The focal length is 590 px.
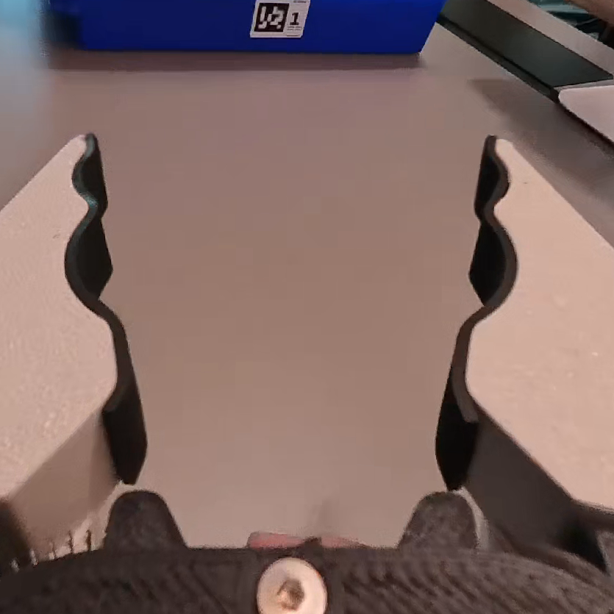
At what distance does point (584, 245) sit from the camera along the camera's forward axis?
0.313 feet

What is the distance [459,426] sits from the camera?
0.077 metres

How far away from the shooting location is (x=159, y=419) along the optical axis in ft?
0.683

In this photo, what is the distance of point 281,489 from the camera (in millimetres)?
204

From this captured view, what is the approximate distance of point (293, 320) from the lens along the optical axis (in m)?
0.249

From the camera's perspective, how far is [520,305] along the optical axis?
0.086 meters

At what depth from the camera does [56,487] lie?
0.230 feet

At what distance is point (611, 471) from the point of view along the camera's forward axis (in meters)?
0.069
